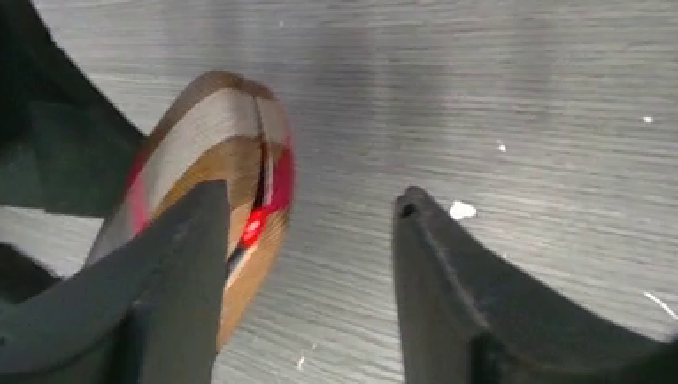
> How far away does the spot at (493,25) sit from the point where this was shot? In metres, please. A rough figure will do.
0.22m from the camera.
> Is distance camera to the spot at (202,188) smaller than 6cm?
Nope
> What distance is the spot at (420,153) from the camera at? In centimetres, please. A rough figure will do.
Depth: 25cm.
